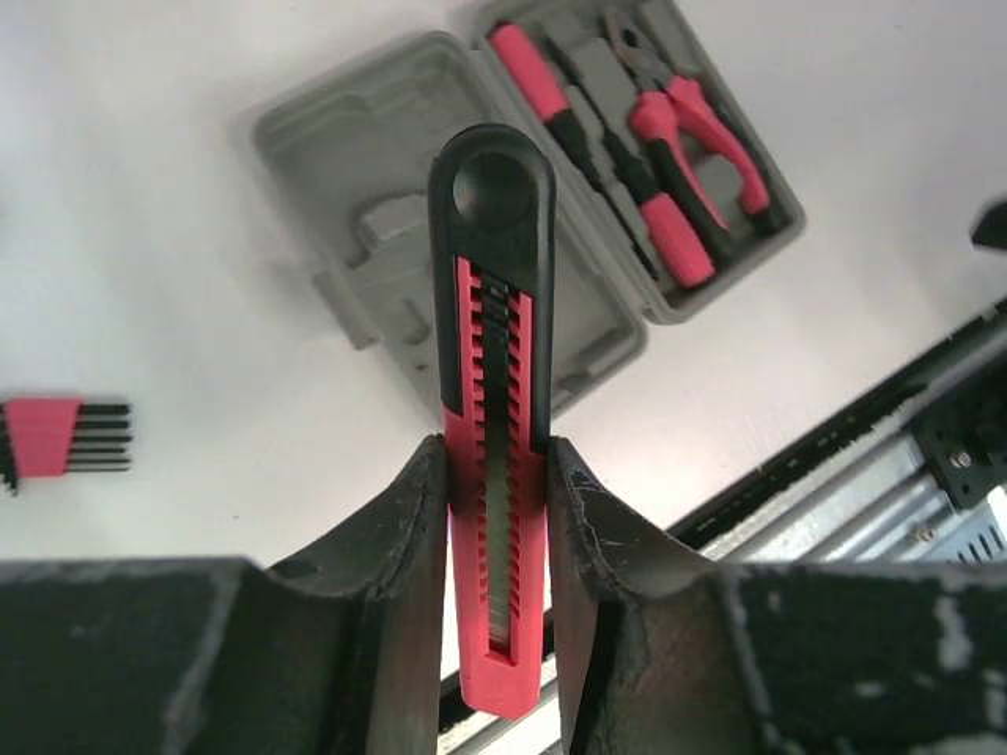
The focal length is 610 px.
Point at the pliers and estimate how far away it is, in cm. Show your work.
Position in the image: (672, 106)
Endpoints: (647, 148), (710, 104)
Apparent size = √((710 − 647)² + (148 − 104)²) = 77 px
Physical size ≈ 4.6 cm
Depth = focal length × physical size / apparent size = 610 × 4.6 / 77 = 36.4 cm
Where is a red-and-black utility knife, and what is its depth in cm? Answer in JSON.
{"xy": [491, 195], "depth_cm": 11.3}
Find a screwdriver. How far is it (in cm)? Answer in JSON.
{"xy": [529, 71], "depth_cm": 32.5}
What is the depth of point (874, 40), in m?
0.42
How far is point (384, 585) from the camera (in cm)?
6.7
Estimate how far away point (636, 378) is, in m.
0.35
